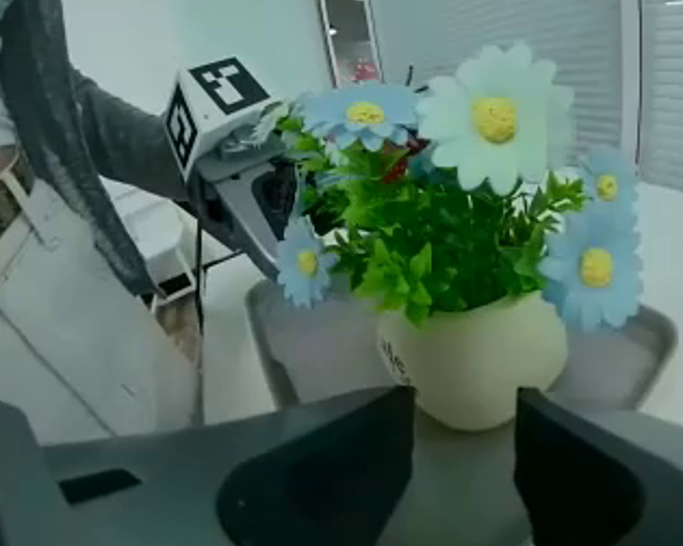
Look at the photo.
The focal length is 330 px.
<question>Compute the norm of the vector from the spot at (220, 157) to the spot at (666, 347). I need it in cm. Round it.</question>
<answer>My estimate is 35 cm.</answer>
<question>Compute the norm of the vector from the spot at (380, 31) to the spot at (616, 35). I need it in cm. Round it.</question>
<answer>My estimate is 104 cm.</answer>
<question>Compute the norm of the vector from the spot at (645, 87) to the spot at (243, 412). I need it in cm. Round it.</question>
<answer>My estimate is 70 cm.</answer>
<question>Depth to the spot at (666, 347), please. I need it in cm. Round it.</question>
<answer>Roughly 14 cm.</answer>
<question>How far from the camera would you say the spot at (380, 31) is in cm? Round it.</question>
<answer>The camera is 114 cm from the spot at (380, 31).</answer>
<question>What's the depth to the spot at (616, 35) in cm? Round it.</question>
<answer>Looks like 33 cm.</answer>
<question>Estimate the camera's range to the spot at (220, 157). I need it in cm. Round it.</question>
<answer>Roughly 26 cm.</answer>
